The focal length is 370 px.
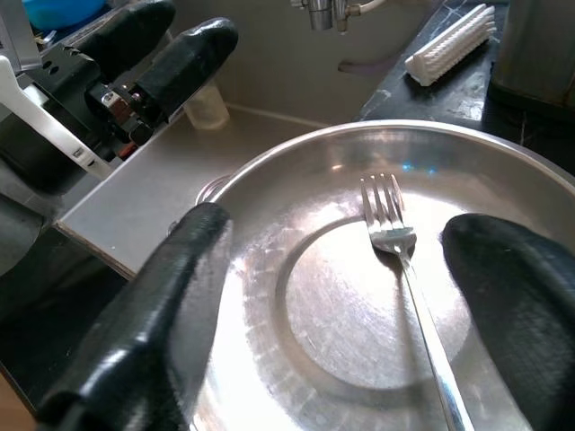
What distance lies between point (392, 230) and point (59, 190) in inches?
6.89

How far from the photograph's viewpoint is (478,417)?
0.128 meters

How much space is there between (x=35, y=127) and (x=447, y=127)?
201 millimetres

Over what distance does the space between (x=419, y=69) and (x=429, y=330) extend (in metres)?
0.201

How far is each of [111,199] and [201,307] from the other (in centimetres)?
65.3

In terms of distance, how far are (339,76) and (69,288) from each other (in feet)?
1.504

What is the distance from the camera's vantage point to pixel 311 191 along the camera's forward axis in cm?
21.3

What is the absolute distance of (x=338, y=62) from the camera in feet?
1.723

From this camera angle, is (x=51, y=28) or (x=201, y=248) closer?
(x=201, y=248)

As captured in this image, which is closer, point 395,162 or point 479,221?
point 479,221

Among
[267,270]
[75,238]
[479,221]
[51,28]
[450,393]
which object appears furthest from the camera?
[51,28]

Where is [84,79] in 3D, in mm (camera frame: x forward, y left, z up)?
(169, 98, 62)

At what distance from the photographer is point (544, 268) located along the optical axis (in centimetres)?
6.5

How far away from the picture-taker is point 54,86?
0.532ft

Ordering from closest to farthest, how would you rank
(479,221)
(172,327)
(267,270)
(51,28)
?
(172,327)
(479,221)
(267,270)
(51,28)

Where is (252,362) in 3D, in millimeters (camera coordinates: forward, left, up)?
(159, 17, -68)

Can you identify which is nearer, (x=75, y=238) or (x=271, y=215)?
(x=271, y=215)

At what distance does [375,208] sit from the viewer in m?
0.199

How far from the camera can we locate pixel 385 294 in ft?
0.564

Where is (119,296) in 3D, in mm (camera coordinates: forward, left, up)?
(62, 30, -15)

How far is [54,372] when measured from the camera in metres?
0.195

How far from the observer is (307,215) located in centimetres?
20.8

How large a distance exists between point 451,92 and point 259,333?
219 millimetres
